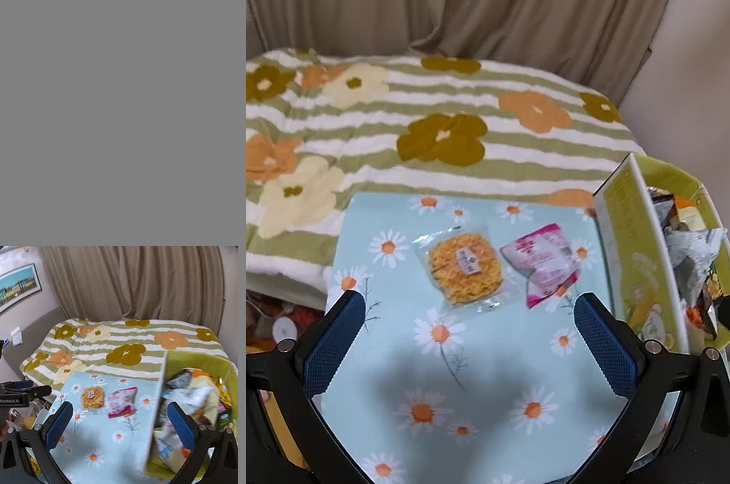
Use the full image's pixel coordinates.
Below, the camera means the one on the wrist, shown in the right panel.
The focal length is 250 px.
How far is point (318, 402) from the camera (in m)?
0.197
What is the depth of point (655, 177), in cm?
34.4
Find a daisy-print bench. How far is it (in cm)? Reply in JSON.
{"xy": [470, 379], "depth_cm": 25.0}
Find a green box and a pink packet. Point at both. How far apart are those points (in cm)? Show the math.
Green box: pixel (638, 266), depth ≈ 26.7 cm
Pink packet: pixel (541, 264), depth ≈ 29.6 cm
Difference across the image ≈ 13.0 cm
Depth difference = 29.6 - 26.7 = 2.9 cm
Distance = √(difference across the image² + depth difference²) = √(13.0² + 2.9²) = 13.3 cm
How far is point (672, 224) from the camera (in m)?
0.280
